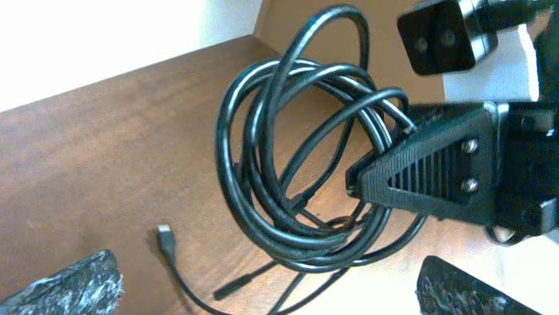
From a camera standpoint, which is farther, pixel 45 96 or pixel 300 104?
pixel 300 104

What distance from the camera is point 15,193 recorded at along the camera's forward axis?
1.247 feet

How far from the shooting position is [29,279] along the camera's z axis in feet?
1.065

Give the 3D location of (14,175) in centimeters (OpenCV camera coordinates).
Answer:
(-34.2, 2.4, 39.4)

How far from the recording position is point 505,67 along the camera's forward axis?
0.569 feet

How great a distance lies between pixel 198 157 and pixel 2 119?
28.2 centimetres

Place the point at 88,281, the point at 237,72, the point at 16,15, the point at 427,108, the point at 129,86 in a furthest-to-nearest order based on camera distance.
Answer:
the point at 237,72 > the point at 129,86 > the point at 16,15 > the point at 427,108 > the point at 88,281

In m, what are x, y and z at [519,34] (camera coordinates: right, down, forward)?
(0.125, -0.064, 0.163)

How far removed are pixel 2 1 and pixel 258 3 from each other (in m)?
0.589

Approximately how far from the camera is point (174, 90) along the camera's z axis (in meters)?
0.620

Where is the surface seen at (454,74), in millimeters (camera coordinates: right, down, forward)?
(107, -51, 192)

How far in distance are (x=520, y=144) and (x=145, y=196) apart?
0.423 meters

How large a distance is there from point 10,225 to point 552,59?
0.523m

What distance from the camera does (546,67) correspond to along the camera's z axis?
0.631ft

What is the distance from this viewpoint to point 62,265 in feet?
1.131

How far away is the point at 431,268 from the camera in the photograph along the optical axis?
0.297 feet

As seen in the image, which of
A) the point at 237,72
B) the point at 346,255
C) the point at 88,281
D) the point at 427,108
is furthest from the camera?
the point at 237,72

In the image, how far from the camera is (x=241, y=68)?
76.2 centimetres

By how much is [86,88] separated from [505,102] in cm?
60.0

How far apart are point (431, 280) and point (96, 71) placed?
618 millimetres

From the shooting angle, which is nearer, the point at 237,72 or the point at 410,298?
the point at 410,298

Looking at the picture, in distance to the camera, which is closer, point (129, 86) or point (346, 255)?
point (346, 255)

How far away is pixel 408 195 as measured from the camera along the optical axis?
0.162 meters
